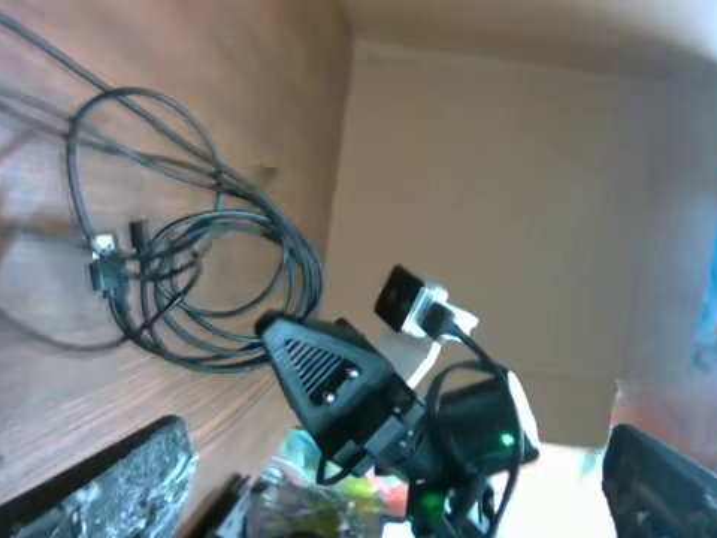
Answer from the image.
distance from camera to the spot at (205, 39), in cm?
42.5 cm

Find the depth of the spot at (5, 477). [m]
0.286 m

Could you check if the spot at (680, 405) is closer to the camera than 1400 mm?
no

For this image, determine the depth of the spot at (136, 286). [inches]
15.0 in

